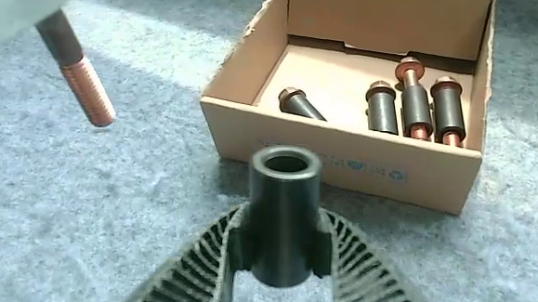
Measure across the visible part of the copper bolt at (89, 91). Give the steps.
Real size ≈ 2.7 cm
Endpoints: (74, 63), (107, 124)
Size in the image = √((107 - 74)² + (124 - 63)²) = 69 px
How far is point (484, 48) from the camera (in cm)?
27.2
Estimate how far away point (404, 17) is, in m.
0.30
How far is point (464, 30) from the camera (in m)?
0.30
